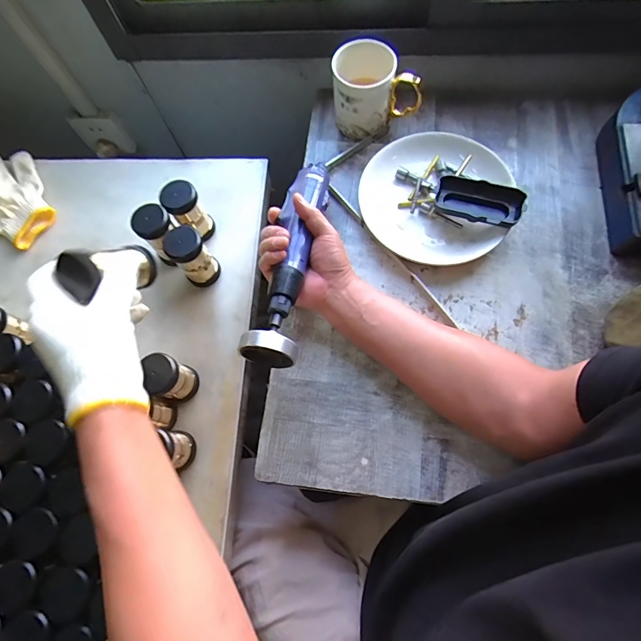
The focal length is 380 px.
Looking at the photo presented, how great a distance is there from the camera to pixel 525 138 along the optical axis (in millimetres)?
577

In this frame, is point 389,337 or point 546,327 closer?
point 389,337

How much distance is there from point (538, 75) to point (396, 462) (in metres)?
0.609

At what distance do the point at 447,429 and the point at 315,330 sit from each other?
0.659ft

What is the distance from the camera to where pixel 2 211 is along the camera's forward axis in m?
0.581

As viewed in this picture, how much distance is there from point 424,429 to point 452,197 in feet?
0.996

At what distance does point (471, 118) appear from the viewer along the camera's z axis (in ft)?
1.924

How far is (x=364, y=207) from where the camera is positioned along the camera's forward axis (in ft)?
1.673

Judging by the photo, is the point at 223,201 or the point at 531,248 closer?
the point at 531,248

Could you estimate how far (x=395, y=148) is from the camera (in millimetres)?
526

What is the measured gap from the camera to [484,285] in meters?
0.500

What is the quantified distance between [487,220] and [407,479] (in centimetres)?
33.2

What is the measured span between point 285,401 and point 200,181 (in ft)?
1.195

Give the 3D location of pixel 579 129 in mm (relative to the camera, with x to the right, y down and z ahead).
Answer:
(388, -285, 573)

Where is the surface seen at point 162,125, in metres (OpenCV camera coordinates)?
(-0.292, -0.361, 0.725)

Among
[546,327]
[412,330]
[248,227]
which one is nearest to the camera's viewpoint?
[412,330]

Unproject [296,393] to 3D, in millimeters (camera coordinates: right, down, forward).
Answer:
(-29, 90, 473)

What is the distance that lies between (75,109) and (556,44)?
2.529ft

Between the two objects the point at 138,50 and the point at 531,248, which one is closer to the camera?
the point at 531,248

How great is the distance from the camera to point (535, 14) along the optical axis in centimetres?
49.9

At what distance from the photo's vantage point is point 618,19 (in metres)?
0.490

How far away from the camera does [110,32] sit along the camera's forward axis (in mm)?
566

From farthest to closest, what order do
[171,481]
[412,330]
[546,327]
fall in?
[546,327], [412,330], [171,481]
